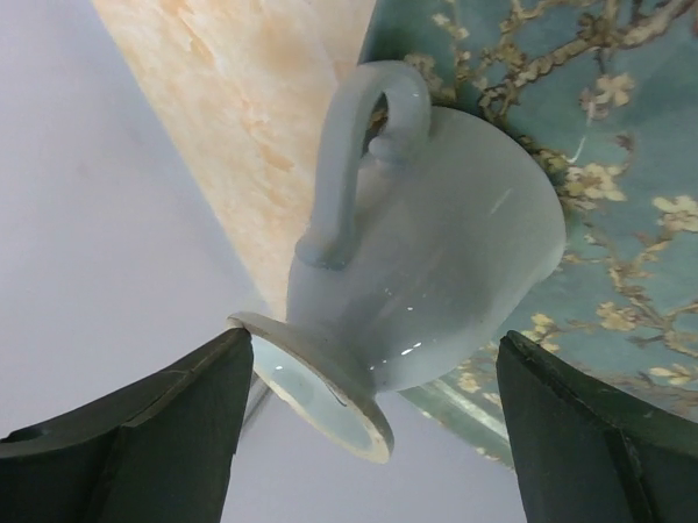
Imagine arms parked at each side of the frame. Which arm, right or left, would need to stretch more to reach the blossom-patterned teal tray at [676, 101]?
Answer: left
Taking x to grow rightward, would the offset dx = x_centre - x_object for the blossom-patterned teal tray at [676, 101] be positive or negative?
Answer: negative
